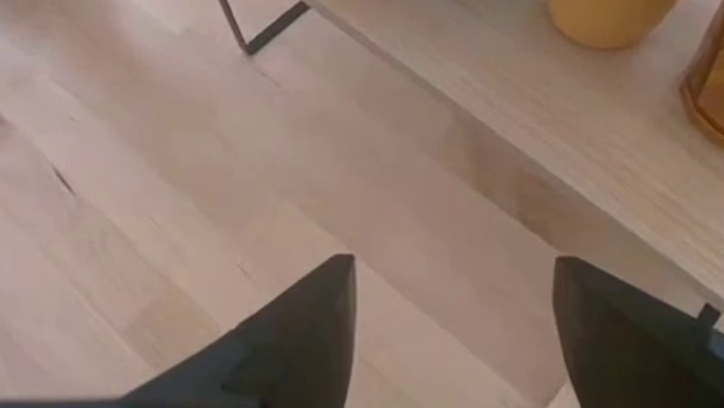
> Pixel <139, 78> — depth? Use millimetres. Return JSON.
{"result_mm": 472}
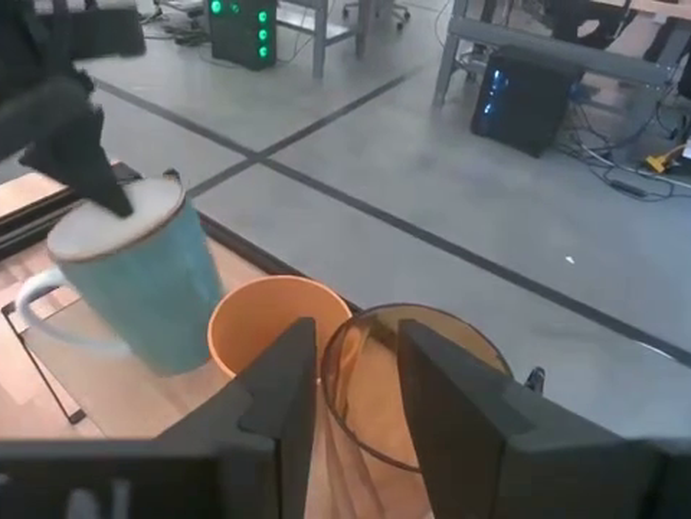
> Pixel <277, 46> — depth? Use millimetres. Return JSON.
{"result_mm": 3512}
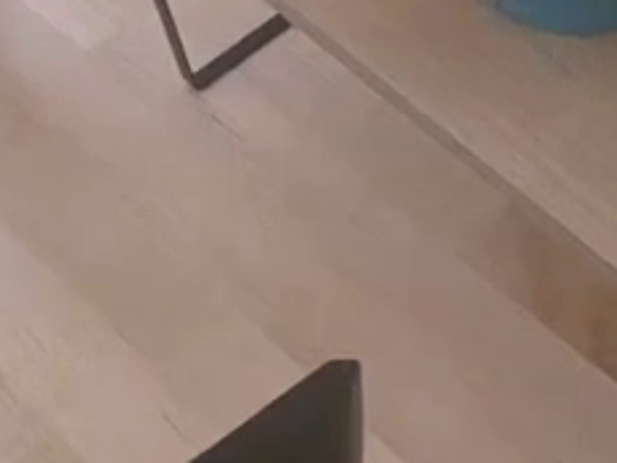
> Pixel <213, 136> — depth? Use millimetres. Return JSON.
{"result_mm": 472}
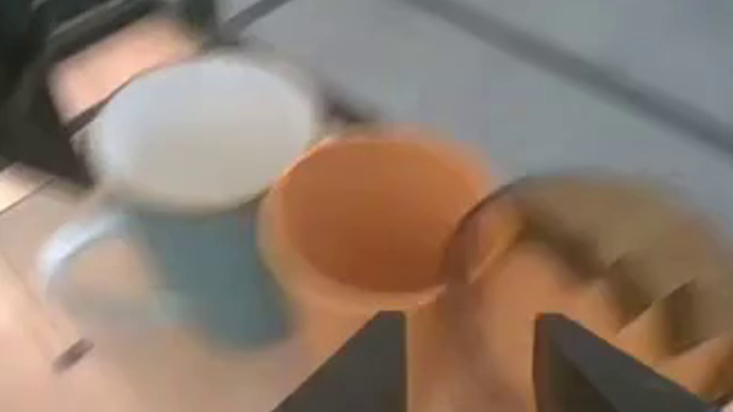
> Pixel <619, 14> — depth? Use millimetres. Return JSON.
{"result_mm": 2297}
